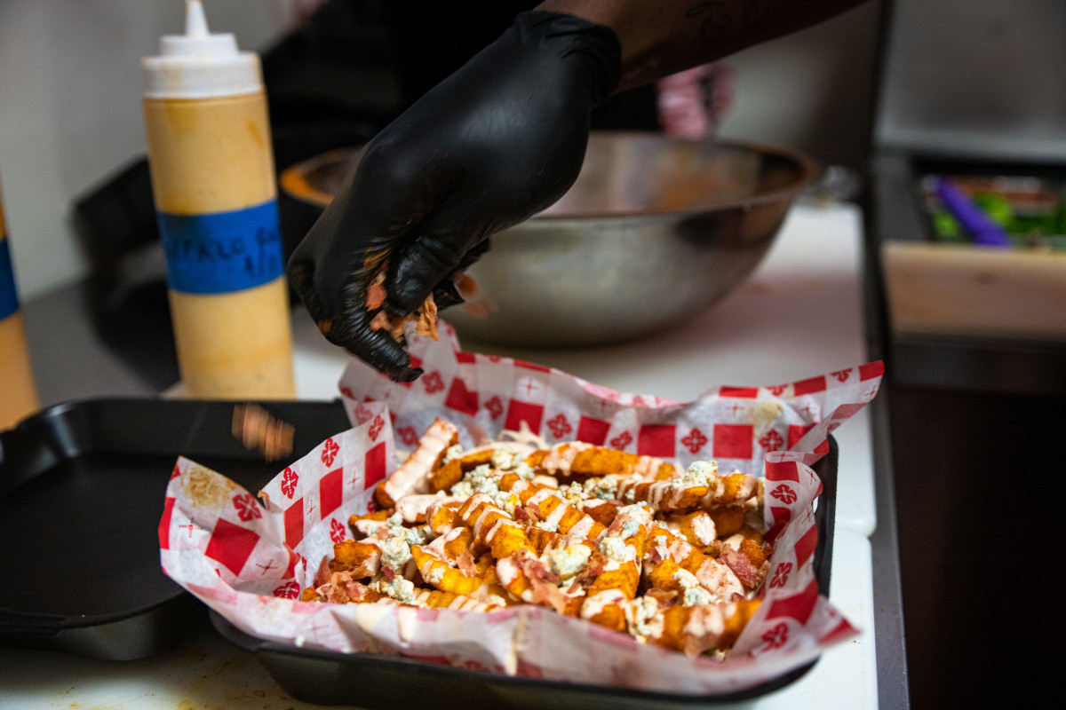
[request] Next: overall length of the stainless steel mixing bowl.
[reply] Around 30.6 centimetres, longest side.
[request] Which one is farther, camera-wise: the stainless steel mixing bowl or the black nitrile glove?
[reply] Probably the stainless steel mixing bowl.
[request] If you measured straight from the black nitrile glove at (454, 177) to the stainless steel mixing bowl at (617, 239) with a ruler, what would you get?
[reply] Close to 17.0 centimetres.
